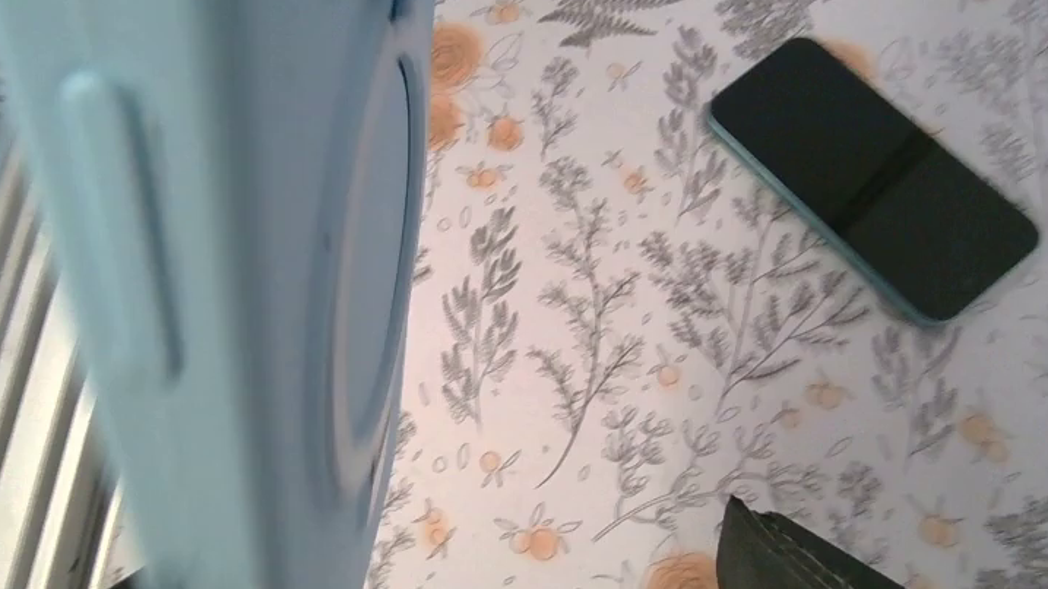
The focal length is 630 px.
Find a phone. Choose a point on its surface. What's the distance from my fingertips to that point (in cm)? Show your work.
Where the fingertips would meet: at (499, 555), depth ≈ 9.5 cm
Phone: at (915, 219), depth ≈ 28.0 cm
Ahead = object depth - fingertip depth = 28.0 - 9.5 = 18.5 cm
Right of the fingertips ≈ 19.1 cm
Down from the fingertips ≈ -8.4 cm
Straight-line distance = sqrt(ahead^2 + right^2 + down^2) = sqrt(18.5^2 + 19.1^2 + (-8.4)^2) = 27.9 cm
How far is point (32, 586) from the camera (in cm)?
28.9
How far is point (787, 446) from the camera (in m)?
0.272
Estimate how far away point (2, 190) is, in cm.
33.8
